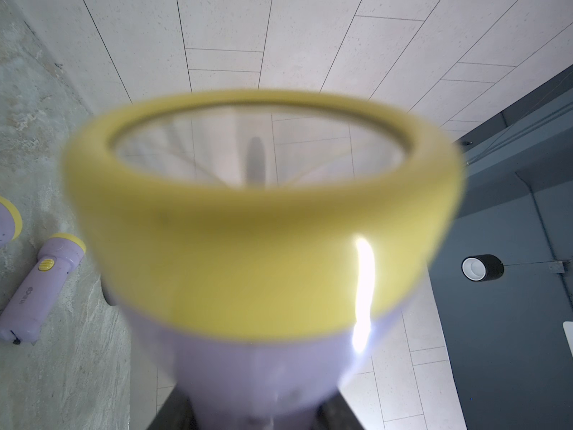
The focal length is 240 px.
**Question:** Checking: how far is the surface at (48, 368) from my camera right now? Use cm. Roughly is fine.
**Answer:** 26 cm.

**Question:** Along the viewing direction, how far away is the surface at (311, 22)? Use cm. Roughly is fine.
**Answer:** 39 cm.

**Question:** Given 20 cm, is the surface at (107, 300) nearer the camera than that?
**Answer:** No.

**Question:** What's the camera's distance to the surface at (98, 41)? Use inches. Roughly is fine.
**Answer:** 13 in.

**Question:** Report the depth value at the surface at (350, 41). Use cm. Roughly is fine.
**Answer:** 43 cm.

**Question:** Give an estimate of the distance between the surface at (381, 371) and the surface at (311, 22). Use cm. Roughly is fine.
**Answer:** 84 cm.

